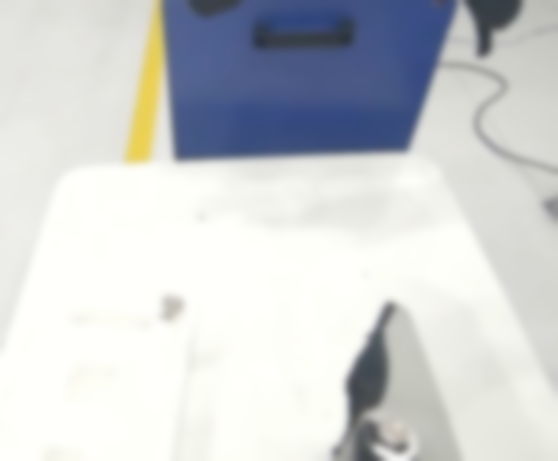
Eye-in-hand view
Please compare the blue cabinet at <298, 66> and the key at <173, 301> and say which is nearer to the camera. key
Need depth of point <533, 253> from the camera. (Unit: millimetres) 1592
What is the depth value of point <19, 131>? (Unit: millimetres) 1870
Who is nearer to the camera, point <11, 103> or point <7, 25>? point <11, 103>
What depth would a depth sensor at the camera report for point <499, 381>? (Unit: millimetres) 534
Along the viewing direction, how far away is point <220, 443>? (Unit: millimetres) 445
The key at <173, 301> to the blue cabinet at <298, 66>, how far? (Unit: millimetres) 434
